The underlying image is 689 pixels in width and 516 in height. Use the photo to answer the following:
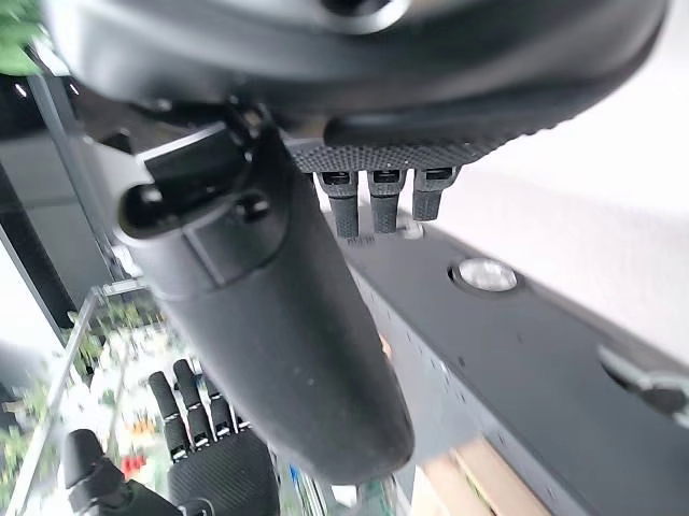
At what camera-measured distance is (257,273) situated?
60 millimetres

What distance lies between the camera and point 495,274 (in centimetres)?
92.5

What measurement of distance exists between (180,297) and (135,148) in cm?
2.7

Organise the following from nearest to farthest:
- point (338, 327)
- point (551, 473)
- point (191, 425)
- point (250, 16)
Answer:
1. point (250, 16)
2. point (338, 327)
3. point (191, 425)
4. point (551, 473)

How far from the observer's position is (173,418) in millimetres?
302

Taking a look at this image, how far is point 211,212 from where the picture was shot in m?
0.053

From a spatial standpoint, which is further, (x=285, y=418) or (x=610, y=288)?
(x=610, y=288)

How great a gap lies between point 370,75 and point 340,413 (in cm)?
7.6

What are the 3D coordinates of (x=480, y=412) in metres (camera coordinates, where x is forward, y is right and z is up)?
(0.557, 0.236, -0.255)

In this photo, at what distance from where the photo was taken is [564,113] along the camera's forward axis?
58mm

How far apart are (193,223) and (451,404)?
2.129 feet

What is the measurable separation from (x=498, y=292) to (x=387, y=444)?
85.7 centimetres

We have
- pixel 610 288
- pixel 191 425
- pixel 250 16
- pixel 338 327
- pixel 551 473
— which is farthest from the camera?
pixel 610 288

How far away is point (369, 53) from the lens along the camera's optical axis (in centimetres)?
4.6

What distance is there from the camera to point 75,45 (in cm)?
4.7

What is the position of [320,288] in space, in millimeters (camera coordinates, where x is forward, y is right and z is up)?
(70, -5, -5)

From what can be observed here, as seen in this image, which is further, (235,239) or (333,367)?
(333,367)

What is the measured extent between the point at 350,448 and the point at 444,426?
620mm

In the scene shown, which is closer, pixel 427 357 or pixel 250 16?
pixel 250 16

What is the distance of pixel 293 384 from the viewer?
0.244 ft

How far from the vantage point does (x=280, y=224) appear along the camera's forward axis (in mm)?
60

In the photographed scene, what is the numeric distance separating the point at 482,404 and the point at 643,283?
37.3 centimetres

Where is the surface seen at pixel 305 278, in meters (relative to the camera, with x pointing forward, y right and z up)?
(0.067, -0.008, -0.003)
